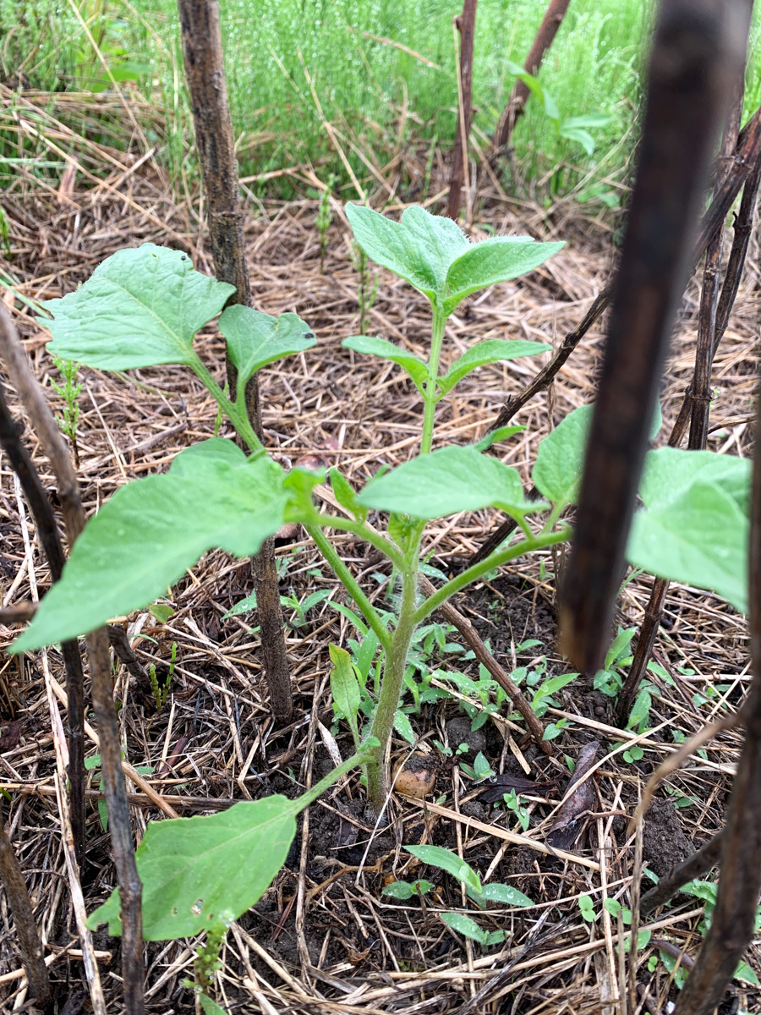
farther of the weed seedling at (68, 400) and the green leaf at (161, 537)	the weed seedling
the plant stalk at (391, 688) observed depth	17 inches
